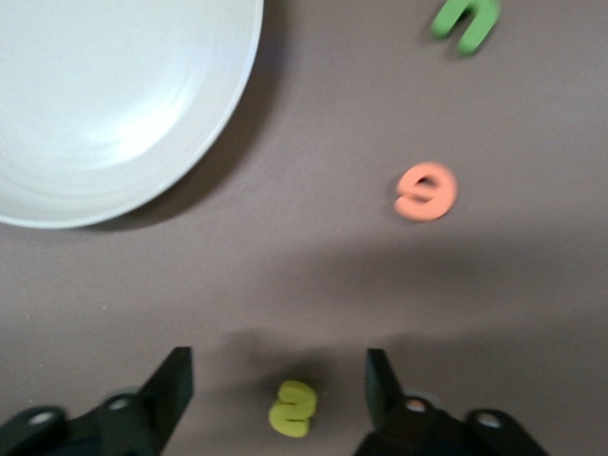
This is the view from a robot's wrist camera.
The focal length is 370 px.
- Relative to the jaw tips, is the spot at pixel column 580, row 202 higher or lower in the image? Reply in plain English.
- The spot at pixel column 580, row 202 is higher in the image.
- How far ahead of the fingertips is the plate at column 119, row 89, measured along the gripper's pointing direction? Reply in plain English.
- The plate is 4cm ahead.
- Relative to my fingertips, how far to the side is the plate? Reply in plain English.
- Maybe 9cm to the left.
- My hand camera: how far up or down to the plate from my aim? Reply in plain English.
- 13cm up in the tool frame.
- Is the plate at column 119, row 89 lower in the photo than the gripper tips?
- No.
